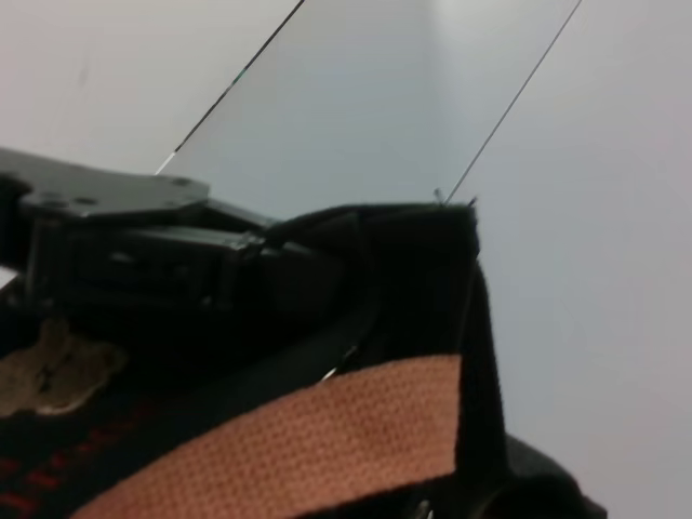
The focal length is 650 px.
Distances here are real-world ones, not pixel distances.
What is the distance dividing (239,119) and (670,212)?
563 mm

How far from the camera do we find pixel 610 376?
21.70 inches

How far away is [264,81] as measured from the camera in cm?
93.3

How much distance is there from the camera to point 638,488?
496 millimetres

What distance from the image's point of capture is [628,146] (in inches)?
26.53

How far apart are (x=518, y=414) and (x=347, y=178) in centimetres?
35.4

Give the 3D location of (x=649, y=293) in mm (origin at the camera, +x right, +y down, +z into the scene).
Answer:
(260, 29, 580)

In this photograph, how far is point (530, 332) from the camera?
0.60 metres

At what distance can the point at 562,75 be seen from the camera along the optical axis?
757 millimetres

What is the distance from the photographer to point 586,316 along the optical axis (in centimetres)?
58.8

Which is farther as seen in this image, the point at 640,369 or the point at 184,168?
the point at 184,168

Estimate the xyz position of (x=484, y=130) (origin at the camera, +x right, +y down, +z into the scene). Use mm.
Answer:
(150, -149, 749)

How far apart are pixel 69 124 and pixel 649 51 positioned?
681 mm

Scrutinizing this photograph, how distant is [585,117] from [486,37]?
0.19 m

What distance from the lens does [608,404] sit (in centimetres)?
53.9

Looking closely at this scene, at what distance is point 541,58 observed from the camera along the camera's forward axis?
0.78 metres

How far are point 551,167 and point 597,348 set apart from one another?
0.21 meters

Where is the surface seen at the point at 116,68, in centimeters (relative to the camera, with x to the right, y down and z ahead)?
(-29.7, -24.1, 82.8)

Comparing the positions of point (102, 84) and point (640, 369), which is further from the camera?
point (102, 84)

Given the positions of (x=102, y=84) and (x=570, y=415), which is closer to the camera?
(x=570, y=415)

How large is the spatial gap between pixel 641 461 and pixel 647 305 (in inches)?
5.41
